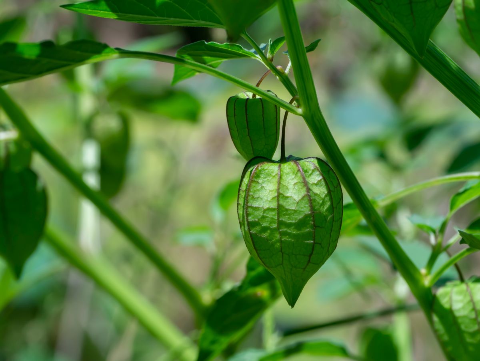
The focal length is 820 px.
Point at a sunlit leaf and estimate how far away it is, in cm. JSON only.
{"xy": [208, 57], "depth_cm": 19.4}
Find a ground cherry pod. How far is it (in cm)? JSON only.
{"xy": [291, 218], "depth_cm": 17.6}
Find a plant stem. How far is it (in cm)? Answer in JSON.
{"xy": [354, 319], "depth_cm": 25.8}
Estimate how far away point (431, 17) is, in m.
0.163
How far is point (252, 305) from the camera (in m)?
0.228
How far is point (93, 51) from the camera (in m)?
0.185
